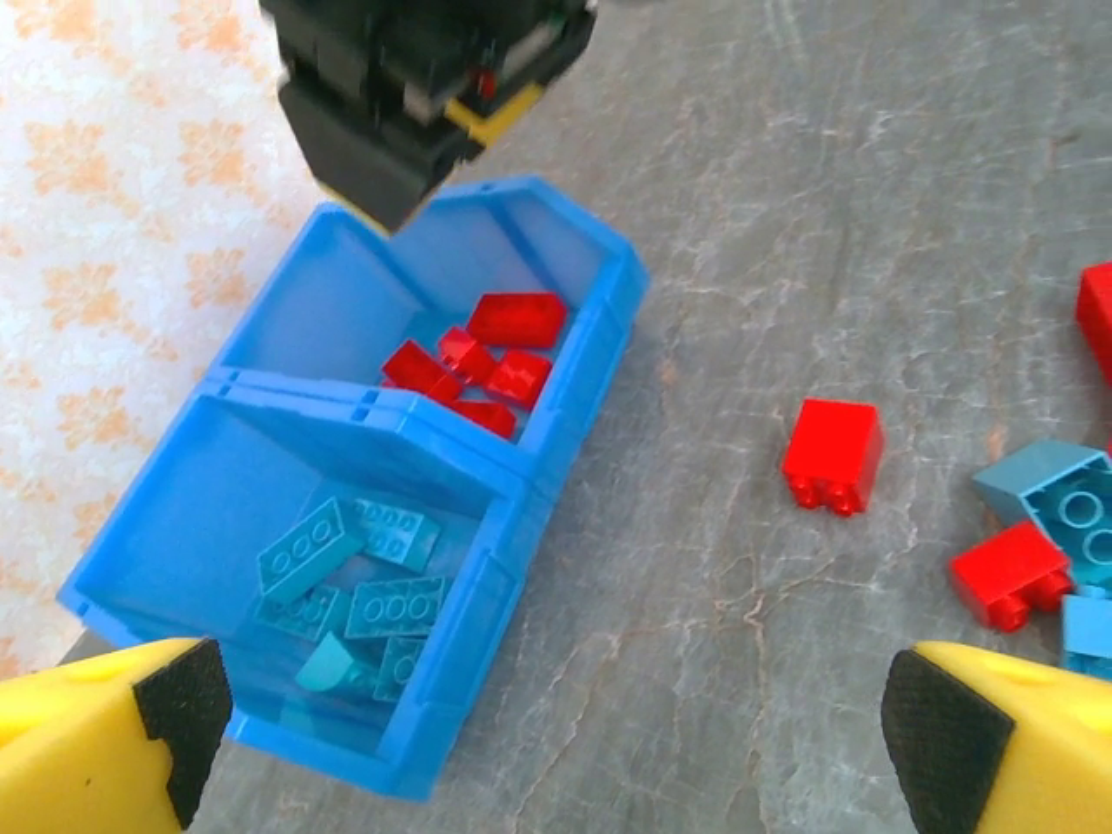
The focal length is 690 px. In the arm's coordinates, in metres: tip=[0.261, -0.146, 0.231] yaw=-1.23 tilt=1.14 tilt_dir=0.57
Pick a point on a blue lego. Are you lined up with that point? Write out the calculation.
Blue lego: at (403, 607)
Spot straight below the gripper: (832, 826)
Gap right in the image ≈ -0.196 m
Gap up in the image ≈ 0.112 m
Image right, in the arm's axes = (cos(yaw), sin(yaw)) = (cos(-1.23), sin(-1.23)) = (0.334, -0.942)
Image up, in the arm's axes = (-sin(yaw), cos(yaw)) = (0.942, 0.334)
Move = gap right × image right + gap up × image up = -0.196 × (0.334, -0.942) + 0.112 × (0.942, 0.334) = (0.040, 0.222) m
Goal = tip + move = (0.261, -0.146) + (0.040, 0.222) = (0.301, 0.076) m
Distance to move = √(0.040² + 0.222²) = 0.226 m
Lined up (within 0.02 m)? 0.226 ≥ 0.02, so no
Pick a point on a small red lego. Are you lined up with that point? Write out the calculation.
Small red lego: at (508, 320)
Spot straight below the gripper: (832, 826)
Gap right in the image ≈ -0.136 m
Gap up in the image ≈ 0.302 m
Image right, in the arm's axes = (cos(yaw), sin(yaw)) = (cos(-1.23), sin(-1.23)) = (0.334, -0.942)
Image up, in the arm's axes = (-sin(yaw), cos(yaw)) = (0.942, 0.334)
Move = gap right × image right + gap up × image up = -0.136 × (0.334, -0.942) + 0.302 × (0.942, 0.334) = (0.239, 0.229) m
Goal = tip + move = (0.261, -0.146) + (0.239, 0.229) = (0.500, 0.083) m
Distance to move = √(0.239² + 0.229²) = 0.331 m
Lined up (within 0.02 m)? 0.331 ≥ 0.02, so no
